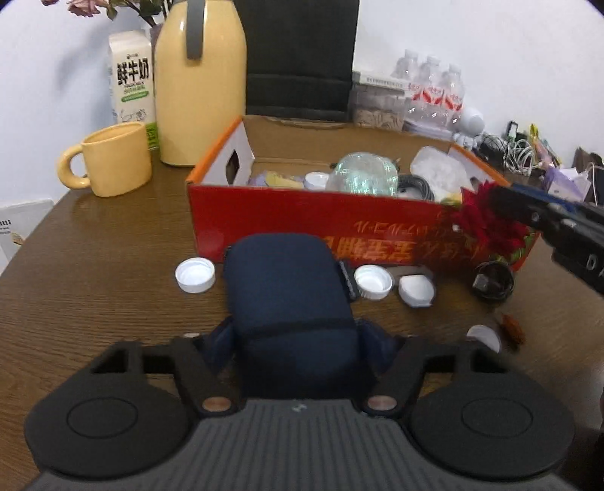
How much farther into the scene does the spot at pixel (412, 58) lie than the spot at pixel (322, 342) (cm)? Round it.
My estimate is 36 centimeters.
Between the spot at pixel (287, 373) and the spot at pixel (386, 271), what's closest to the camera?
It looks like the spot at pixel (287, 373) is nearer.
The spot at pixel (230, 273) further away than the spot at pixel (270, 45)?
no
How far apart are the spot at pixel (287, 373) and the spot at pixel (322, 342) in real space, point to point (cm)? Round it.
Estimated: 2 centimeters.
In three-dimensional space, how far apart are the spot at pixel (386, 271) and the spot at pixel (144, 226) (cm)? Round it.
The distance is about 23 centimeters.
Find the distance between the spot at pixel (144, 226) and the camera. (Unit: cm) Round it.
26 centimeters or so.
